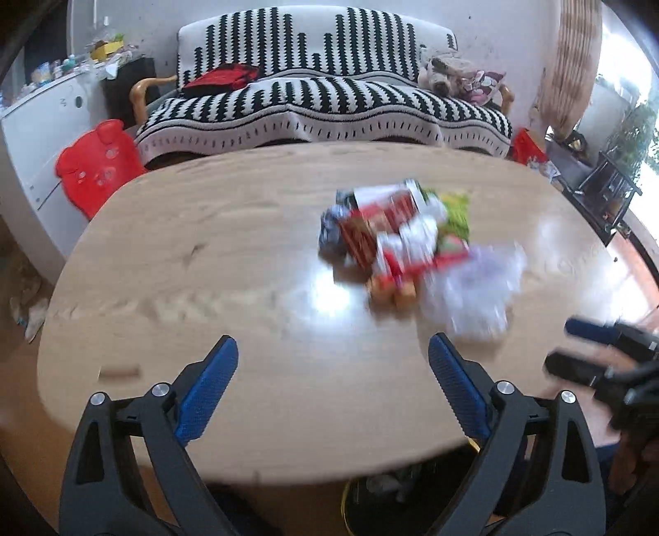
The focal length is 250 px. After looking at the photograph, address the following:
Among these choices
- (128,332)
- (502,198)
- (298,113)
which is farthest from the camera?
(298,113)

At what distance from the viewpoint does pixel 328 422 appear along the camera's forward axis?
0.577 ft

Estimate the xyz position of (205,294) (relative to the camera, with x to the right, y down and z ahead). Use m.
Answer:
(-0.134, 0.029, 0.248)

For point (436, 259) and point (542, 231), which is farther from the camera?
point (542, 231)

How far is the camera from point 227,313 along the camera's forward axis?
23.5 cm

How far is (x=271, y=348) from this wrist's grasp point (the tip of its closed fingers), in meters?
0.107

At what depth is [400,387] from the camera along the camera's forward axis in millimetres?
196

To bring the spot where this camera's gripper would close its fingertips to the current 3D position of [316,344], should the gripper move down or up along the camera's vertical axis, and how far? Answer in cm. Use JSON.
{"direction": "down", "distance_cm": 3.5}

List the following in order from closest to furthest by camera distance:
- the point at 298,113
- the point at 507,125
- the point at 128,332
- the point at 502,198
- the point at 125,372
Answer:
the point at 125,372, the point at 128,332, the point at 502,198, the point at 298,113, the point at 507,125

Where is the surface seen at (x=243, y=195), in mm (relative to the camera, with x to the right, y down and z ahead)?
(-134, -110, 362)

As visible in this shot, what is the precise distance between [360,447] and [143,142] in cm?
106.1

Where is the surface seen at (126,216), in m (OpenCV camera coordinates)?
(-0.363, -0.090, 0.335)

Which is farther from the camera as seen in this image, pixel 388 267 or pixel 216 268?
pixel 216 268

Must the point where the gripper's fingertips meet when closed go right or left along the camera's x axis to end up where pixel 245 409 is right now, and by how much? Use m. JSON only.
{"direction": "left", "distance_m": 0.070}

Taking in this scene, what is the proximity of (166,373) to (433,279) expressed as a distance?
270 mm

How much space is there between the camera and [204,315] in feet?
0.761

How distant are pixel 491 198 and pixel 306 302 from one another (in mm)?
400

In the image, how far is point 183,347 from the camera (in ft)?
0.681

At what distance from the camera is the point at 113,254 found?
0.278m

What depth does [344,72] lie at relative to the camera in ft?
3.305

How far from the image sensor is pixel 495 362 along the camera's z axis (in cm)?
20.6

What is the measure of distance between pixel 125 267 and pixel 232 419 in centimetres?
25.4

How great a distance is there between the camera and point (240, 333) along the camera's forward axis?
0.223m

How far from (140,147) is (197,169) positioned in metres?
0.569

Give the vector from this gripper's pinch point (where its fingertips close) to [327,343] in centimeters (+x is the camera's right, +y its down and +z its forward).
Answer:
(-0.2, 3.4, 9.1)

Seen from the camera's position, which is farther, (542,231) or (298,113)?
(298,113)

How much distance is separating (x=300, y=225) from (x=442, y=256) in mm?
179
